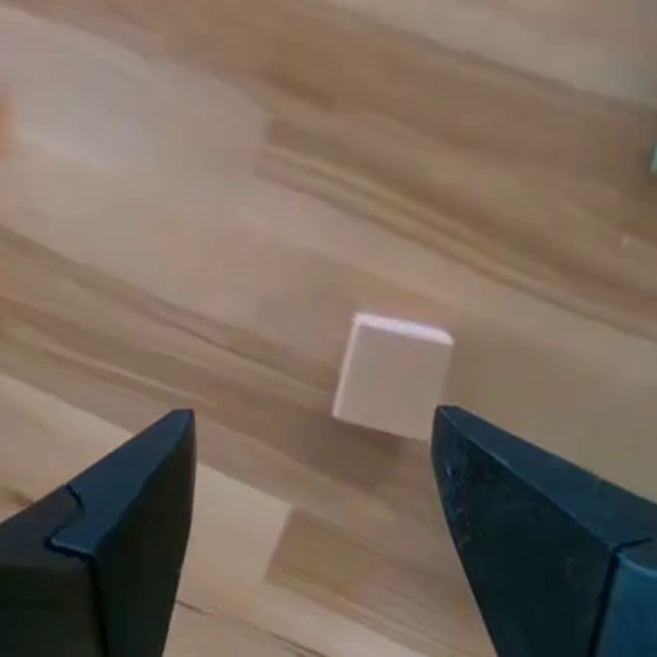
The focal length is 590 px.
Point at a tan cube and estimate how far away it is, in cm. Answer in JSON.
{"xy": [393, 373], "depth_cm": 17.6}
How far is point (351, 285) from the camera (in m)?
0.204
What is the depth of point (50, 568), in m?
0.052
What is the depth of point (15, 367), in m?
0.234
